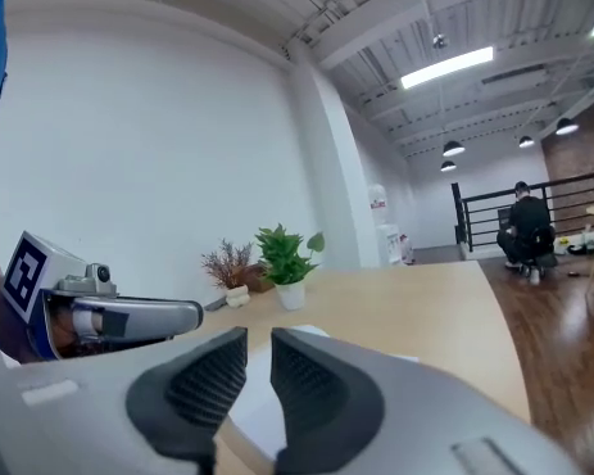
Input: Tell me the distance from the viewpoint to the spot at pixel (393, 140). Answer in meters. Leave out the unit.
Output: 4.45
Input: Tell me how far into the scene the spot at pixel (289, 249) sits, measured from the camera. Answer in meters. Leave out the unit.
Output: 0.60
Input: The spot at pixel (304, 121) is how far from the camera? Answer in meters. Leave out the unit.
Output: 1.60
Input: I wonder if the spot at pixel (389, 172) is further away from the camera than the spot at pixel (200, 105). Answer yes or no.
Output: Yes.
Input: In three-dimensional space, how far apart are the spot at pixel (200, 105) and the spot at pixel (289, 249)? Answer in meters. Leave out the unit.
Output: 0.98
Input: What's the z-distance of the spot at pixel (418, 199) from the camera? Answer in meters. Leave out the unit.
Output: 5.01
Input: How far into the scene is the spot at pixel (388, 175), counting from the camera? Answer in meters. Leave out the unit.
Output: 3.78
